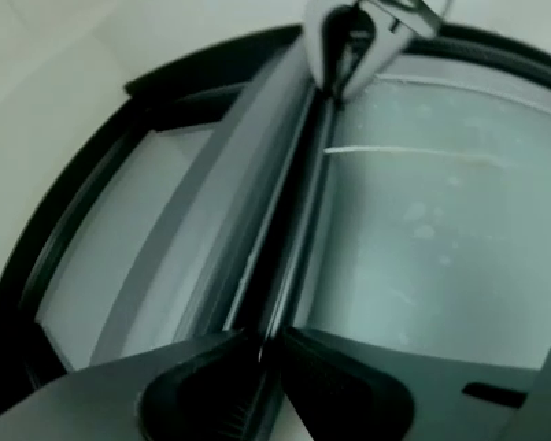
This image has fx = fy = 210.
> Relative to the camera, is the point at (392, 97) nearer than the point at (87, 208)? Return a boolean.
True
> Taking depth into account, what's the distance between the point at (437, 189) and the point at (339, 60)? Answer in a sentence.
That's roughly 176 mm.
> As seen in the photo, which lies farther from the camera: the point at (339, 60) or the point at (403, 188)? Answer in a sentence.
The point at (403, 188) is farther.
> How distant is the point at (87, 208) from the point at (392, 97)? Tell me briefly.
Around 831 mm, point to point.
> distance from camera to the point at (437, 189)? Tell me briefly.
204 mm from the camera.
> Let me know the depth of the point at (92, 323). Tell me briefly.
Looks like 304 mm.
